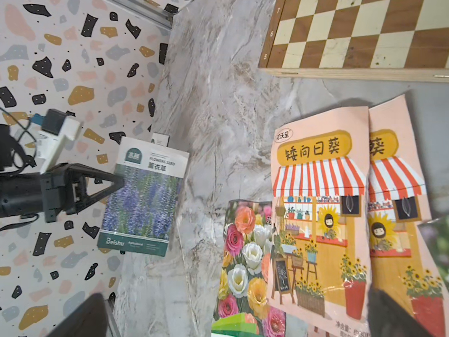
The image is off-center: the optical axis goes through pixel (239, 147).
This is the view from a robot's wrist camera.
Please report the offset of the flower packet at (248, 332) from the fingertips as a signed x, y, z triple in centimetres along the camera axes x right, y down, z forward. 1.0, 13.7, 20.9
